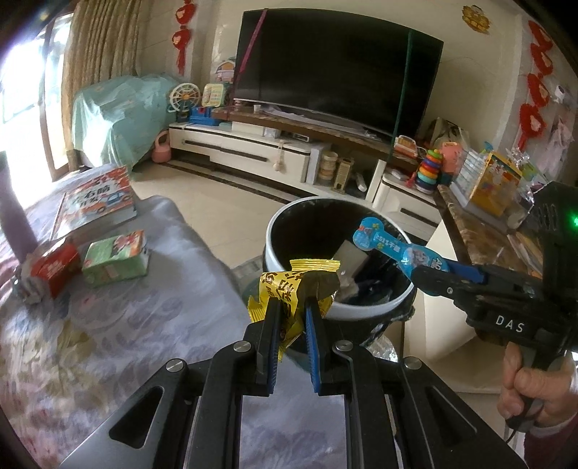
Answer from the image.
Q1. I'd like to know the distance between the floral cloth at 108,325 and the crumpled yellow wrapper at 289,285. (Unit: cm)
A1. approximately 19.5cm

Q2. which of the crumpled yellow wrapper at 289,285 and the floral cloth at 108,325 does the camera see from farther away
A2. the floral cloth

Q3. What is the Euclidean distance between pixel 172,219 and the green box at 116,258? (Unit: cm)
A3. approximately 11.0cm

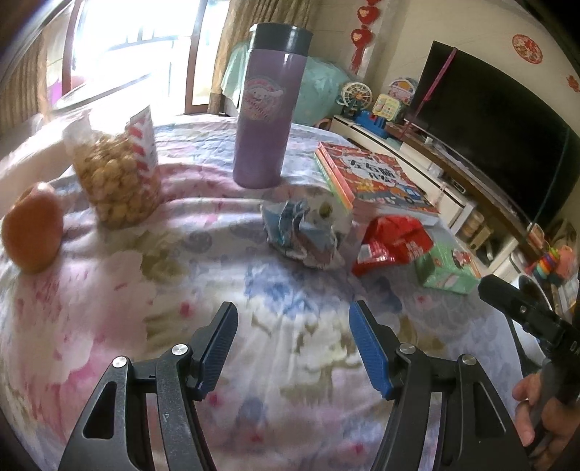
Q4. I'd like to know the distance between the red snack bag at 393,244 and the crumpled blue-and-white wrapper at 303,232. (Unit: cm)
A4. approximately 7.6cm

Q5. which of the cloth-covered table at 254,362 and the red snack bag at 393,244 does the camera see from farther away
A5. the red snack bag

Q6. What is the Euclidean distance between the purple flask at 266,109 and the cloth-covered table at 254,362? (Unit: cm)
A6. approximately 21.9cm

